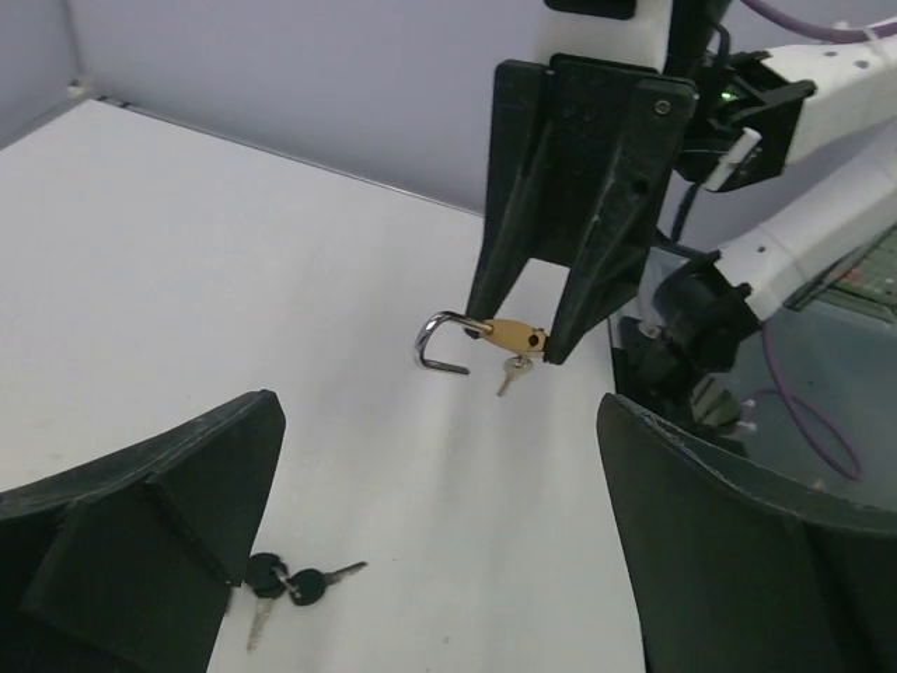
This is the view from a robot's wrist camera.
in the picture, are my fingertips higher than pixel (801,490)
yes
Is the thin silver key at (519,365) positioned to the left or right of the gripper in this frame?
right
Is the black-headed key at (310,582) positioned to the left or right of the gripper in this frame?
left
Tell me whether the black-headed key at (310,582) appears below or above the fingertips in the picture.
below
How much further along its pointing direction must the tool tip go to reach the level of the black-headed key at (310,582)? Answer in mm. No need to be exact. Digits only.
21
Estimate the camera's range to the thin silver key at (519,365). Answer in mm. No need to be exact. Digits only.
258
